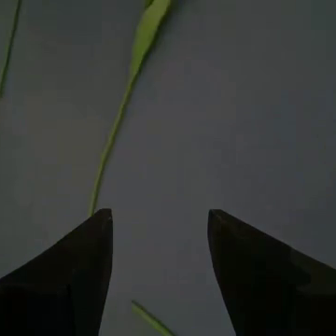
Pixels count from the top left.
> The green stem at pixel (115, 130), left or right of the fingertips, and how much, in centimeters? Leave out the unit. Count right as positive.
-2.8
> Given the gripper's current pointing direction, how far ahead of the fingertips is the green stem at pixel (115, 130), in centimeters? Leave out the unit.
17.4
